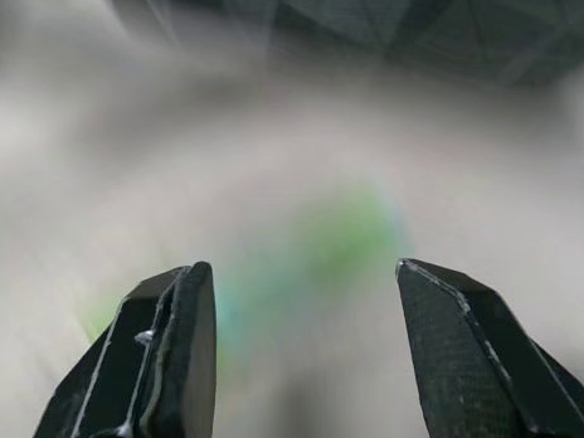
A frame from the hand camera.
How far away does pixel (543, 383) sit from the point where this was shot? 2.5 in.
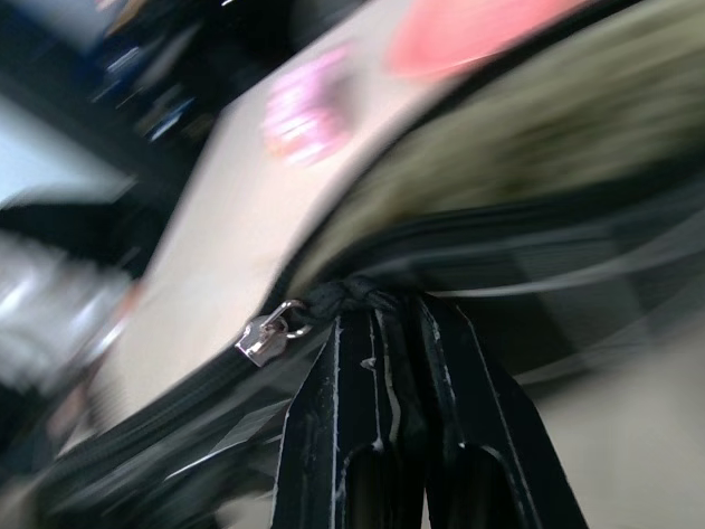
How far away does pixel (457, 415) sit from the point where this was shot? 2.4 in.
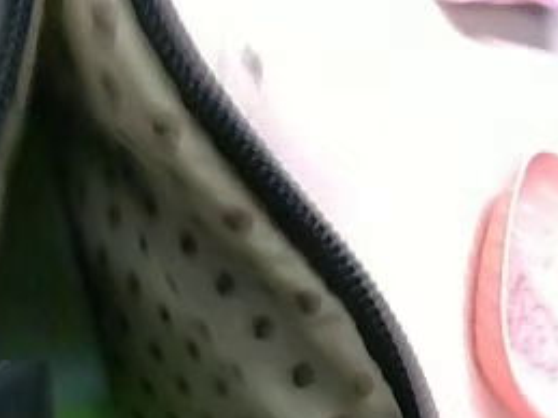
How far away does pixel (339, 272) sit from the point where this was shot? 4.3 in.
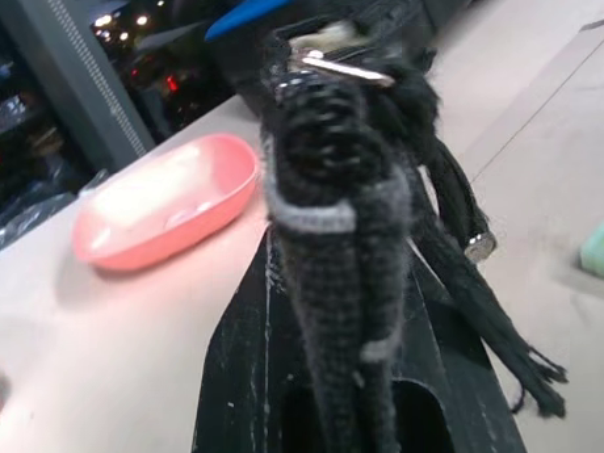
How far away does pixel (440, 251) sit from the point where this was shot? 3.0 in.
